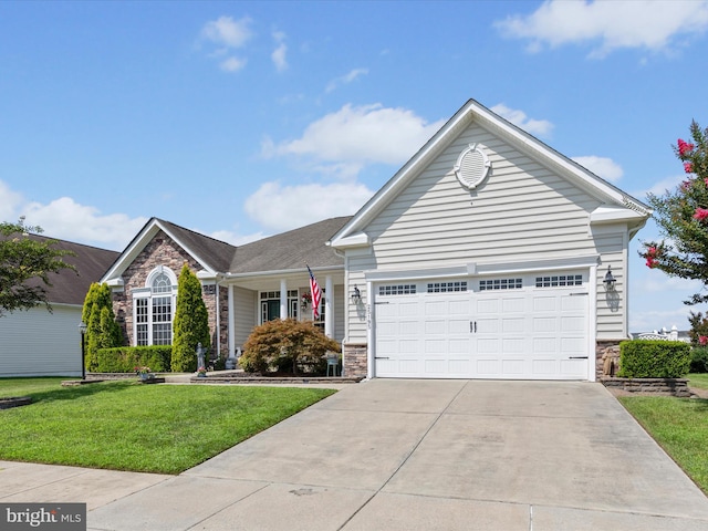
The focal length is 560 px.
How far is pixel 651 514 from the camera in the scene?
17.4ft

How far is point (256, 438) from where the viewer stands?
8688mm

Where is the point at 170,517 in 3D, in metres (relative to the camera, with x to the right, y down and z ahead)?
(-1.80, 2.48, 5.55)

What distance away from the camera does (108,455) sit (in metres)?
7.79

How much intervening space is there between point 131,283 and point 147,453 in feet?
49.8

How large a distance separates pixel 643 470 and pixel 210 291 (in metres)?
16.5

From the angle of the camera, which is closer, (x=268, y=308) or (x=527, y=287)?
(x=527, y=287)

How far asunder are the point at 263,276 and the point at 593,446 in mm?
13937

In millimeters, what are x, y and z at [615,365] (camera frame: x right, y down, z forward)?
(5580, 2135, 12000)

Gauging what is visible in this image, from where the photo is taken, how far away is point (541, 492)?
234 inches

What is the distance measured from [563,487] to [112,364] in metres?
18.4

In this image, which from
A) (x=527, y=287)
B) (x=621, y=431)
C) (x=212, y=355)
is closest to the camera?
(x=621, y=431)

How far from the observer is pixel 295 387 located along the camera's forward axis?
12734mm

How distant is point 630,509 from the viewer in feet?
17.9

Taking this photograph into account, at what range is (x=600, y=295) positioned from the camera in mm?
12320

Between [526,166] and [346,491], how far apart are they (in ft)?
31.3

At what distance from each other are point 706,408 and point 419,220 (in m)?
7.31

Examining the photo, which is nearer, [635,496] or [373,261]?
[635,496]

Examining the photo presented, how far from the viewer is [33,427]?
984 cm

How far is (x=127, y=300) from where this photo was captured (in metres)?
21.8

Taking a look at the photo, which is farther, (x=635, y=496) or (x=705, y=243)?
(x=705, y=243)

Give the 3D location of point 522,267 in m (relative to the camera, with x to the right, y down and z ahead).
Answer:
(3.90, 0.04, 13.00)

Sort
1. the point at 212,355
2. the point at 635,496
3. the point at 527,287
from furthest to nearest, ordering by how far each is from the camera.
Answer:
the point at 212,355
the point at 527,287
the point at 635,496
